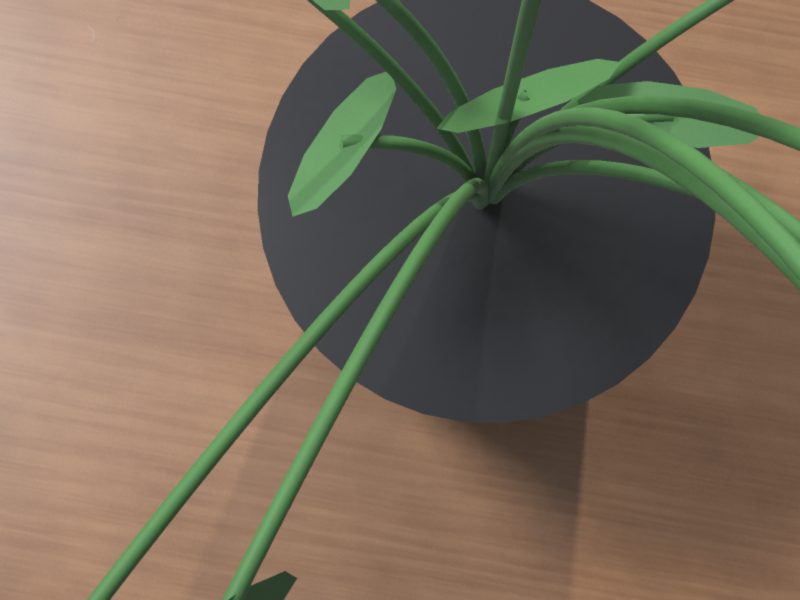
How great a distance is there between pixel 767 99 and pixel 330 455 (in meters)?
0.232

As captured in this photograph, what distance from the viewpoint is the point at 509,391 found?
1.762ft

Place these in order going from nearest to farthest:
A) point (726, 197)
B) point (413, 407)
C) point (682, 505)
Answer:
point (726, 197)
point (413, 407)
point (682, 505)

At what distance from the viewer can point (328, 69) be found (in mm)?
555

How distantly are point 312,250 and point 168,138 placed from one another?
168 mm

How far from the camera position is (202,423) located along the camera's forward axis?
2.200 feet

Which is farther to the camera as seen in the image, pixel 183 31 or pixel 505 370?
pixel 183 31

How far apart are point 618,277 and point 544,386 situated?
1.70 inches

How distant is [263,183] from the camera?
54.8 centimetres

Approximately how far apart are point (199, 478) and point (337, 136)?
0.461 ft

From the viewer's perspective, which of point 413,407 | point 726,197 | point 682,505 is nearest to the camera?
point 726,197

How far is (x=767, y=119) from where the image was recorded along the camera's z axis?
0.313 metres

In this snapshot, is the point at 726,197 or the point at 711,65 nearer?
the point at 726,197

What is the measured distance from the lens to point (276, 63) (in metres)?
0.695

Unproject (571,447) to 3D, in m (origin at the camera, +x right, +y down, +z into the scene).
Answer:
(0.068, 0.059, 0.669)

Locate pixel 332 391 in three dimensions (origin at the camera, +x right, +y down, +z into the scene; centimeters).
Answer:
(-1.5, 2.0, 36.2)

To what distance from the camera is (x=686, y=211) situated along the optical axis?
1.794 feet

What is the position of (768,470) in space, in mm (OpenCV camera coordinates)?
(147, 68, 667)

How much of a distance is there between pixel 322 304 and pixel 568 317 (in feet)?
0.261

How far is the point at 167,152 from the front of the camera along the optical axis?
2.260 ft

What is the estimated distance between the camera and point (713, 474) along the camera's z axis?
0.667 metres

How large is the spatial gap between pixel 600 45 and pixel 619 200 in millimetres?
53

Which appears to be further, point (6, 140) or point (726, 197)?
point (6, 140)
